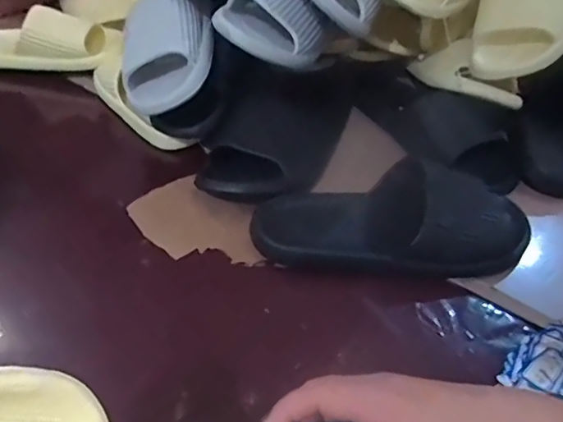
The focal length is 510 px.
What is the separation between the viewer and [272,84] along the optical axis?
0.572 meters

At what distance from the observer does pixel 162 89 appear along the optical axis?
0.553 metres

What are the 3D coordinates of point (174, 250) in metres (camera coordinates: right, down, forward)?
(-0.102, 0.038, 0.489)

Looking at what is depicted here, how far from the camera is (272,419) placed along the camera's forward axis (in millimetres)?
290

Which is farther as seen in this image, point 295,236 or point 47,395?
point 295,236

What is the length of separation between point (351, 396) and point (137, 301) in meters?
0.238

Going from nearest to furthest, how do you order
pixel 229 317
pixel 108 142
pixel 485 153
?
1. pixel 229 317
2. pixel 485 153
3. pixel 108 142

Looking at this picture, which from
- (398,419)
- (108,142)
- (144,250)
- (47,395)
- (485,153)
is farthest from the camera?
(108,142)

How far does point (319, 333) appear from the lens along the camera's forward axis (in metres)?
0.430

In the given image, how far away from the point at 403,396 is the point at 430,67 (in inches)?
19.60

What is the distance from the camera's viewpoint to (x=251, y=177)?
558mm

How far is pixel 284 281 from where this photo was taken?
46.4 cm

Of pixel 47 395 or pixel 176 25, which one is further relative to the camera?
pixel 176 25

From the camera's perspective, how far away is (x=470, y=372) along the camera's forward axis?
0.409 meters

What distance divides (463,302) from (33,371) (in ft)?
1.189

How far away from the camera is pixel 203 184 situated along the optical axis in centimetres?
52.9

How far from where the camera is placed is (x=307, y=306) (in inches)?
17.50

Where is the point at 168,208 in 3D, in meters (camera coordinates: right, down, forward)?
(-0.117, -0.003, 0.529)

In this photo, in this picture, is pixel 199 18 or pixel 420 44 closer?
pixel 199 18

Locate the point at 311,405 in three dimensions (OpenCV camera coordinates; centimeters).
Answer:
(1.7, 10.8, 28.3)

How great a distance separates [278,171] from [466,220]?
19.4cm

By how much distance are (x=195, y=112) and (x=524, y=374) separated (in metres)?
0.427

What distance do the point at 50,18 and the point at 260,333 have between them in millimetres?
537
